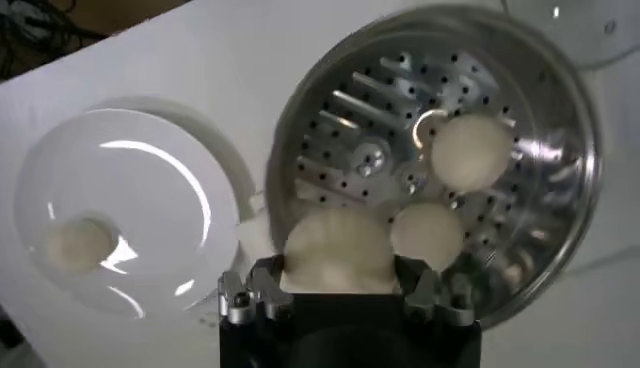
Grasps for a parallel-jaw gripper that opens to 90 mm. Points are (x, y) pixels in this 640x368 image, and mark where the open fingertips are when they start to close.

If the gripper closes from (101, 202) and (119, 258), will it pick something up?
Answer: No

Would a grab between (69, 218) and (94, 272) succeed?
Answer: Yes

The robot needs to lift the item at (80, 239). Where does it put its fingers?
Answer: [[68, 218], [90, 273]]

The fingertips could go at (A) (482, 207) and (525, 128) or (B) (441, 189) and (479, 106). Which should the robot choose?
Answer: B

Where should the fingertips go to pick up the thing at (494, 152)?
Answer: [[449, 193], [483, 108]]

